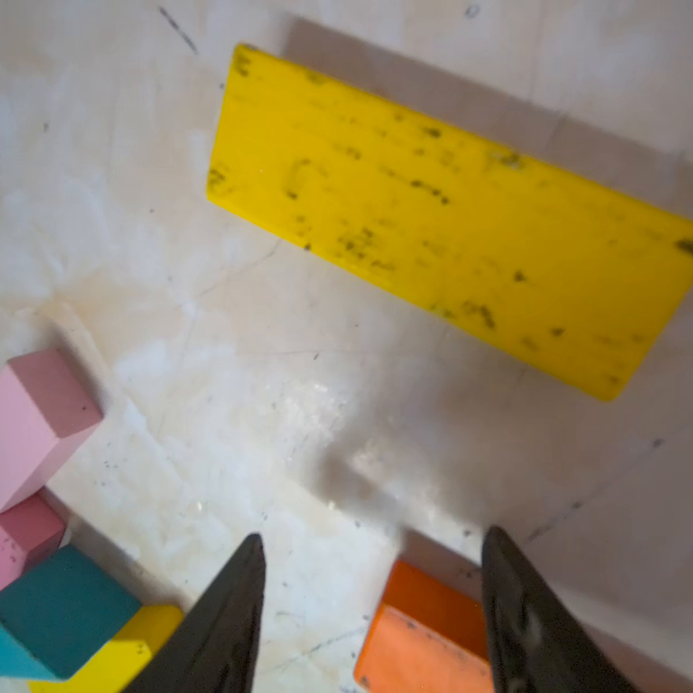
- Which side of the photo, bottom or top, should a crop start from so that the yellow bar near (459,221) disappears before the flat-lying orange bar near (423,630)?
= top
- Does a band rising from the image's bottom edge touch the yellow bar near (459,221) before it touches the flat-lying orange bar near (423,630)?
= no
